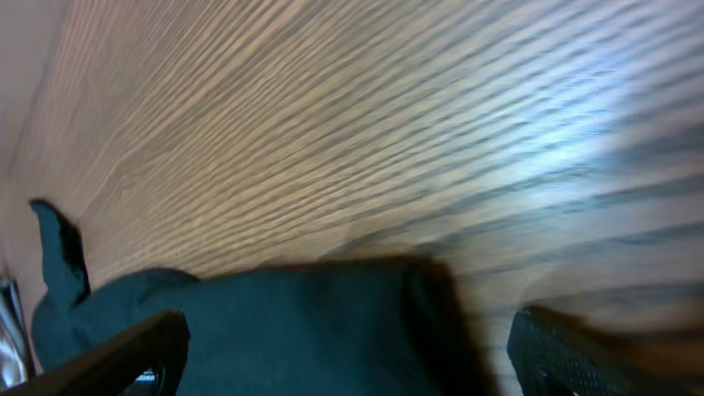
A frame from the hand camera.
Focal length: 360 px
(1) Please compare the spot at column 356, row 339 and the spot at column 266, row 146 and say which is nearer to the camera.
Solution: The spot at column 356, row 339
(2) Please compare the spot at column 644, row 152 and the spot at column 505, row 350 and say which is nearer to the camera.
Solution: The spot at column 644, row 152
(3) Please compare the spot at column 550, row 179 and the spot at column 108, row 189 and say which is nearer to the camera.
Solution: The spot at column 550, row 179
(4) What's the camera's distance to the spot at column 458, row 349?
Solution: 110 millimetres
(5) Judging from the image, how far is the spot at column 266, row 146 from the spot at column 644, row 152?
Solution: 128 millimetres
(6) So how far is the spot at column 505, row 350 from the spot at column 356, row 339?
Solution: 48 millimetres
